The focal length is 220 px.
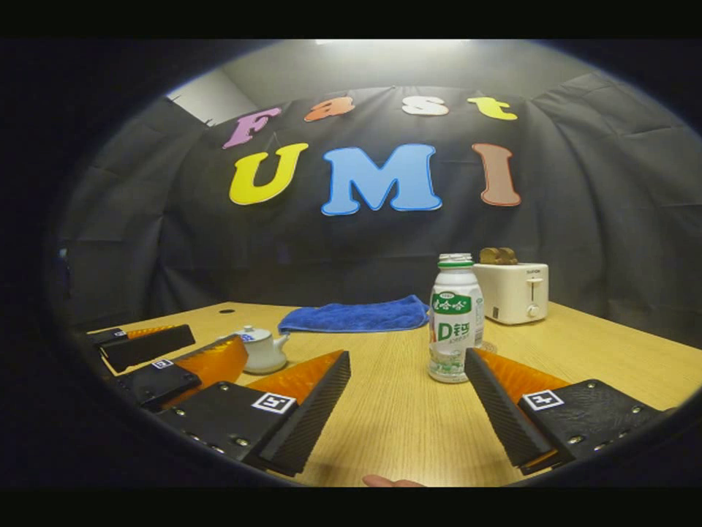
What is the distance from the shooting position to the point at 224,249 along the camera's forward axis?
77.9 cm

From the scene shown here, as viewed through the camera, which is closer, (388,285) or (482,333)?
(482,333)

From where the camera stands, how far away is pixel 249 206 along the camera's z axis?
0.746m

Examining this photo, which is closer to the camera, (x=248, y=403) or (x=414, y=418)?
(x=248, y=403)

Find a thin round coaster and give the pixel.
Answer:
(484, 347)

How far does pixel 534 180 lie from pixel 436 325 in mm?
767

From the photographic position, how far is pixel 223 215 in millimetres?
763

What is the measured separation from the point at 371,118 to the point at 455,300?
798 mm

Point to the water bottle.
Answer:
[455, 318]

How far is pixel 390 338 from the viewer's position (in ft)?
1.291

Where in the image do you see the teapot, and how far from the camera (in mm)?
(263, 349), 263 mm

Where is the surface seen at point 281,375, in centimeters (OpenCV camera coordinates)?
(-4.3, 7.0, 10.6)

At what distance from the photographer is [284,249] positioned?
718mm

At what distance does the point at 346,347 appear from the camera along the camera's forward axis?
14.46 inches

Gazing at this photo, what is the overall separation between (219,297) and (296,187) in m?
0.583

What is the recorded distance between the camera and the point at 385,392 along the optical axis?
0.211m

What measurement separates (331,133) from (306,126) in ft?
0.452

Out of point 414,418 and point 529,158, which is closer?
point 414,418

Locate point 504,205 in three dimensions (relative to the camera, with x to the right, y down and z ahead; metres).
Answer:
(0.484, -0.233, 0.568)

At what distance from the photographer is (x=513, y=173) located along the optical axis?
54.7cm

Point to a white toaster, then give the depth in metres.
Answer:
(515, 292), 0.368 metres
